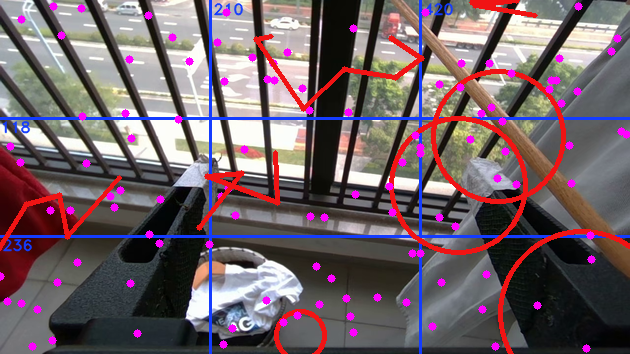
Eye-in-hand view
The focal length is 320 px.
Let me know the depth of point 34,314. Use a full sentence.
In this image, the depth of point 34,314 is roughly 102.1cm.
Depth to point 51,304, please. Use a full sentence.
The distance between the camera and point 51,304 comes out to 104.5cm.
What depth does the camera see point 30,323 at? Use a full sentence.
From the lens, point 30,323 is about 100.5cm away.
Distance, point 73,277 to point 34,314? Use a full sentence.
A straight line from point 73,277 to point 34,314 would be 13.9cm long.
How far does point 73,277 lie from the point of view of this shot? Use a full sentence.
Point 73,277 has a depth from the camera of 109.4cm.
